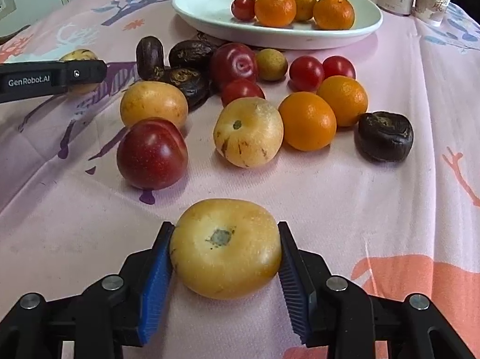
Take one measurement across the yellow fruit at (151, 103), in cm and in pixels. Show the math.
True size ≈ 4.3 cm
Edges: (120, 103), (187, 105)
Apparent size = sqrt((187 - 120)^2 + (105 - 103)^2) = 67 px
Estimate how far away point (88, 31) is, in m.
0.355
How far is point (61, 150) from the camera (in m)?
0.192
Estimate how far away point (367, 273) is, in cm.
11.9
